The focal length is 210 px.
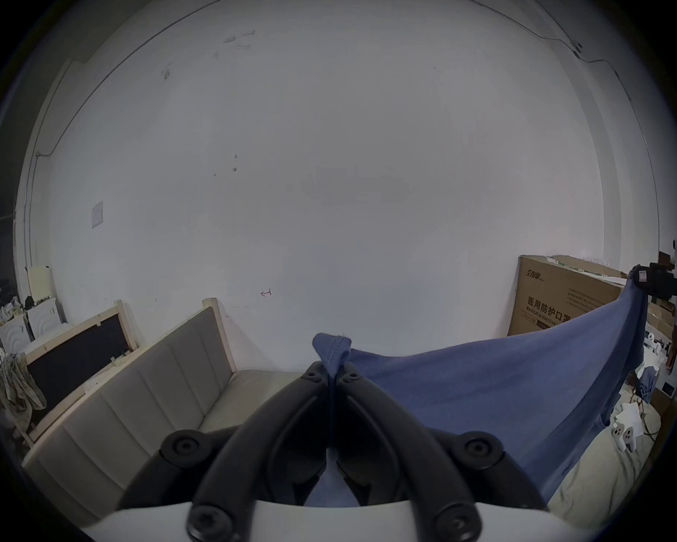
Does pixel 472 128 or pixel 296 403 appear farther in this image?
pixel 472 128

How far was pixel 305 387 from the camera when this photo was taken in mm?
79

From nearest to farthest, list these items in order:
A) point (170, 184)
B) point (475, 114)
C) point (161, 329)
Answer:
point (475, 114)
point (170, 184)
point (161, 329)

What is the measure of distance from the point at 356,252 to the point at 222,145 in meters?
0.773

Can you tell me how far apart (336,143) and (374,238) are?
41.6cm

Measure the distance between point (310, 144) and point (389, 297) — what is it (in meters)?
0.711

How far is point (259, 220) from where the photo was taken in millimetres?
799

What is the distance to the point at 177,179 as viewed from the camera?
75.3cm

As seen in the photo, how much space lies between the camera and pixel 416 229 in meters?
0.799

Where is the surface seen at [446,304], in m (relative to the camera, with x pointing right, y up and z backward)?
(0.492, -0.153, -0.862)

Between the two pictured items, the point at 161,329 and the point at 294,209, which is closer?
the point at 294,209

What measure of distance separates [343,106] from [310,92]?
0.162 metres

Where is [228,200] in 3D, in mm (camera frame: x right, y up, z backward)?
(-470, 304, -780)

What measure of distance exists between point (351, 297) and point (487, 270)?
66.3 cm

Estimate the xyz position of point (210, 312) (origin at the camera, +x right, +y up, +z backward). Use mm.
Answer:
(-571, -186, -803)

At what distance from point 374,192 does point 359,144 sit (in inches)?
8.31

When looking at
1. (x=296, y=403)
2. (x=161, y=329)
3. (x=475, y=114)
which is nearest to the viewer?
(x=296, y=403)

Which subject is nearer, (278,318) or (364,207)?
(364,207)

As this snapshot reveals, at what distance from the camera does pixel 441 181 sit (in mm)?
753

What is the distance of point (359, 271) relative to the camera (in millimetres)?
837

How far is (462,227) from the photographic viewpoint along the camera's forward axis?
2.589 feet

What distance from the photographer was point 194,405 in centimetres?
54.4

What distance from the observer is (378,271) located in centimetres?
83.6
